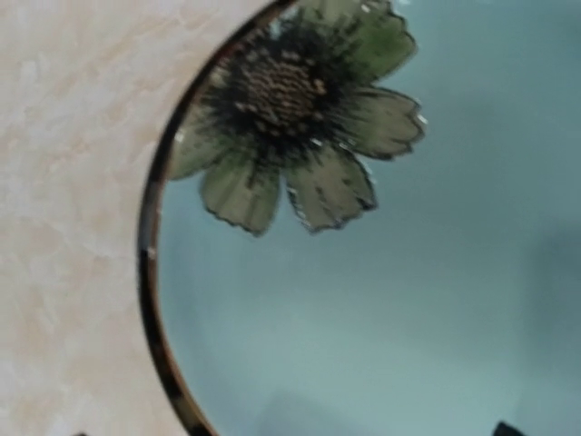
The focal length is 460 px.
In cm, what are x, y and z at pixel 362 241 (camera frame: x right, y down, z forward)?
(2.7, 0.8, 16.2)

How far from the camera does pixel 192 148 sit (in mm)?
164

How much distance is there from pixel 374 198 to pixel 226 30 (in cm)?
11.6

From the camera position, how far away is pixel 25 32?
0.249m

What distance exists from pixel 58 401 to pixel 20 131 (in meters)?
0.152

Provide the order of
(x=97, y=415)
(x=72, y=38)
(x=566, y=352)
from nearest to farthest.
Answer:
(x=566, y=352)
(x=97, y=415)
(x=72, y=38)

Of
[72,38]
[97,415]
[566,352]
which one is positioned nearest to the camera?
[566,352]

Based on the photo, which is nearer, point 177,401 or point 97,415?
point 177,401

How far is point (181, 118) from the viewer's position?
16.4 centimetres

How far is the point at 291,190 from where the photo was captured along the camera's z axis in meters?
0.166

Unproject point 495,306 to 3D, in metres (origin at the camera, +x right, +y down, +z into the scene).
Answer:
(0.073, 0.031, 0.153)

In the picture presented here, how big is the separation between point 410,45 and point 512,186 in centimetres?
6.3

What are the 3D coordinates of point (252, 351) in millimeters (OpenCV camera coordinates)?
(-12, 46, 159)

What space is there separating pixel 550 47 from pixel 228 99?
12.1 centimetres

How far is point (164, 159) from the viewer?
6.50 inches

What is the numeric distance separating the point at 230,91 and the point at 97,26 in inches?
4.90

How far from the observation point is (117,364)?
212 millimetres

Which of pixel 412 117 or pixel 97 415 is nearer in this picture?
pixel 412 117

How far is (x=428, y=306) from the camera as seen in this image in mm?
157

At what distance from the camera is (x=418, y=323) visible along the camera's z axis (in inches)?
6.16

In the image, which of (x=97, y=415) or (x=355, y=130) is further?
(x=97, y=415)

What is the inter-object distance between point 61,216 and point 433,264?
7.25 inches

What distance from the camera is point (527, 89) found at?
0.506 feet
